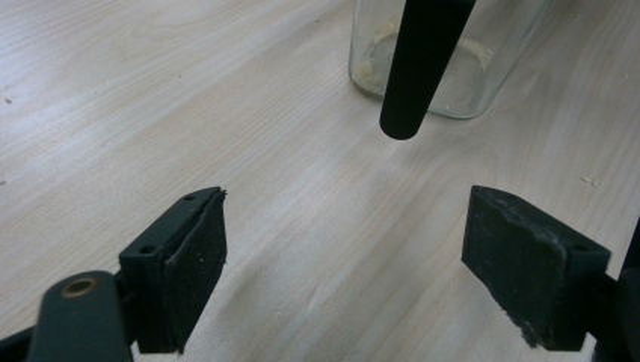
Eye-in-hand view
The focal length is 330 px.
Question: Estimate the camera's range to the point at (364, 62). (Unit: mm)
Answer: 154mm

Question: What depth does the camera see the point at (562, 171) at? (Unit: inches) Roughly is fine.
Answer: 6in

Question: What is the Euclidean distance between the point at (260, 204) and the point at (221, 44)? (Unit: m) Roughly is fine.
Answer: 0.11m

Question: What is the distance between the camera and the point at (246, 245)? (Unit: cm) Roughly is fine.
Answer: 12cm

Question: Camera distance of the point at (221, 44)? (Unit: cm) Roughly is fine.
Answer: 19cm

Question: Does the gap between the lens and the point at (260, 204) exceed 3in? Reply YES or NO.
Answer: YES

